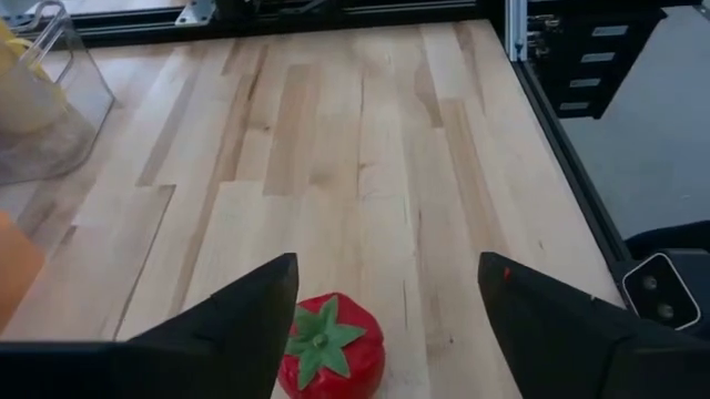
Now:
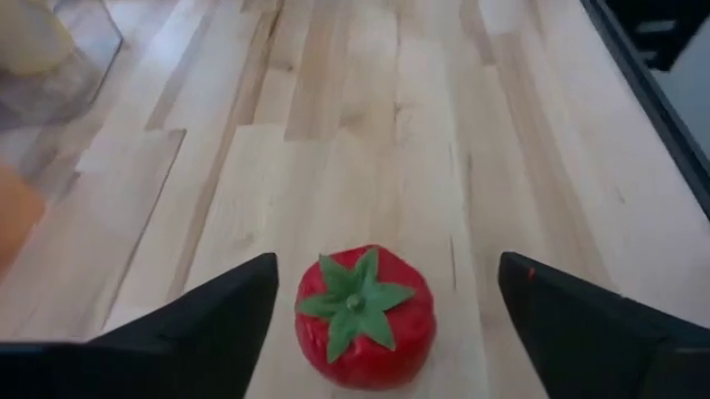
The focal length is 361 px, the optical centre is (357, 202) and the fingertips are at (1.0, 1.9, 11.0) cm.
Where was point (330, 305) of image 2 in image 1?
[300, 344]
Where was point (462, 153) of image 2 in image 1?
[413, 206]
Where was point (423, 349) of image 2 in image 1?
[374, 377]
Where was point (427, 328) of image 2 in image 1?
[376, 360]
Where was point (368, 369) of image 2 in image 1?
[330, 394]
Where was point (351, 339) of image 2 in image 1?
[316, 370]
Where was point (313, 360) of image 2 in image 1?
[286, 388]
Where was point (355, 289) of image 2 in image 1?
[320, 330]
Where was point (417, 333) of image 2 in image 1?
[365, 364]
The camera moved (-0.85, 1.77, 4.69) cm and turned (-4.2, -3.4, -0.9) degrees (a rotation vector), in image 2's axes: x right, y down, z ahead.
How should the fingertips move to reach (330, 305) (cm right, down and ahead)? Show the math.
Same point in image 1: (300, 344)
Lens distortion: small
Corrected for the turn = (300, 344) rotated by (4.2, 3.4, 0.9) degrees = (321, 313)
Disparity in x = 321 - 330 = -9 px, too small to triangulate
Depth ≈ 14.6 cm
Right of the camera = (x - centre x) · depth / focal length = (330 - 357) · 14.6 / 361 = -1.1 cm
Down from the camera = (y - centre y) · depth / focal length = (305 - 202) · 14.6 / 361 = 4.2 cm
From the fingertips = (right, down, depth) - fingertips = (-1.1, 4.2, 14.6) - (1.0, 1.9, 11.0) = (-2.1, 2.3, 3.6) cm
If I closed now, would that point be between the fingertips? no
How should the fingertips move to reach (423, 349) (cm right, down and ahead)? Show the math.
Same point in image 1: (374, 377)
Lens distortion: small
Corrected for the turn = (374, 377) rotated by (4.2, 3.4, 0.9) degrees = (392, 346)
Disparity in x = 392 - 423 = -31 px
Pixels from centre = 392 - 357 = 35 px
Depth = (focal length · move right - pixels from centre · move ahead) / disparity = (361 · (-0.85) - 35 · 4.69) / (-31) = (-306.85 - 164.15) / (-31) = -471 / (-31) = 15.2 cm
Right of the camera = (x - centre x) · depth / focal length = (423 - 357) · 15.2 / 361 = 2.8 cm
Down from the camera = (y - centre y) · depth / focal length = (349 - 202) · 15.2 / 361 = 6.2 cm
From the fingertips = (right, down, depth) - fingertips = (2.8, 6.2, 15.2) - (1.0, 1.9, 11.0) = (1.8, 4.3, 4.2) cm
If I closed now, would that point be between the fingertips? no
